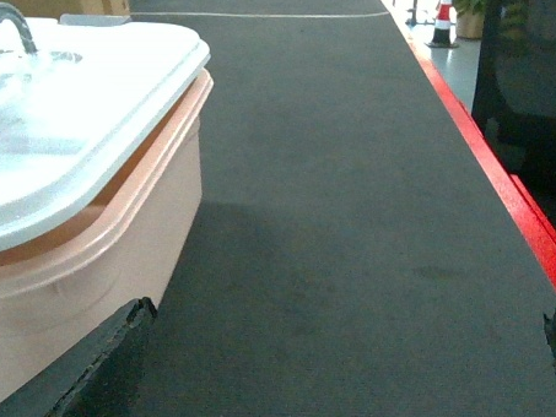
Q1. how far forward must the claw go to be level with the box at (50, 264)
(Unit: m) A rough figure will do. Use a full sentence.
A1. The axial distance from the jaws to the box at (50, 264) is 0.10 meters.

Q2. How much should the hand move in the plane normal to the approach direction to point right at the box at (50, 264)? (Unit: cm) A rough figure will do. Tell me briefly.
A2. You'd move 12 centimeters left and 6 centimeters down.

